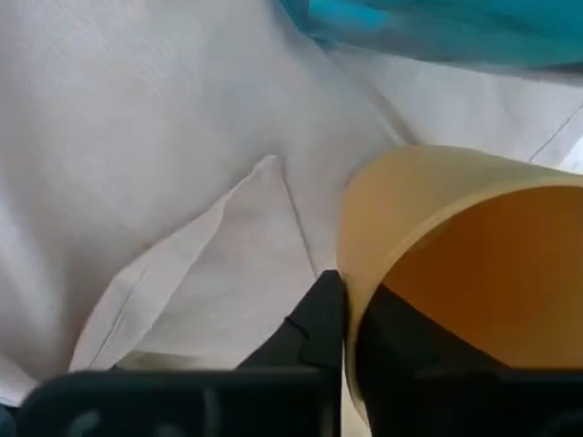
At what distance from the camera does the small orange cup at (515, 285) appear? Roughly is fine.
13cm

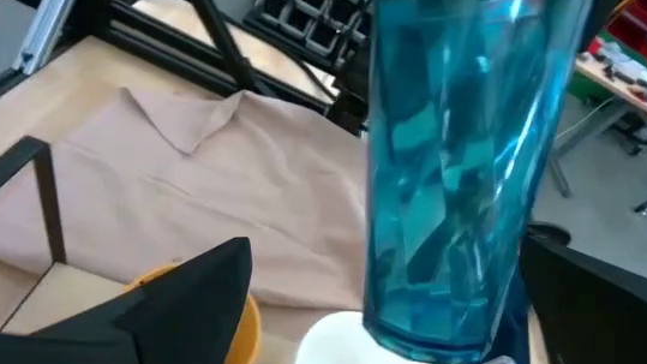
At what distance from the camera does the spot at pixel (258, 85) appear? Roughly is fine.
55cm

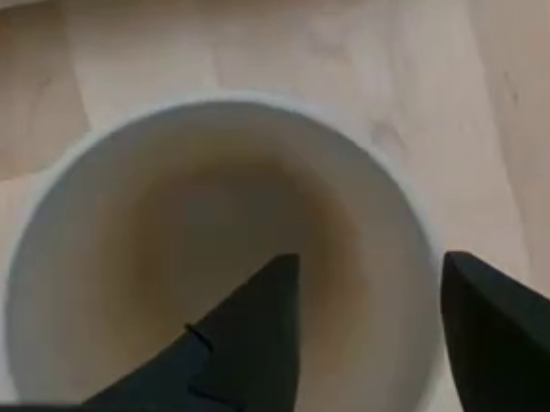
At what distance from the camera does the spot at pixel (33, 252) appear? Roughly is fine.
11cm

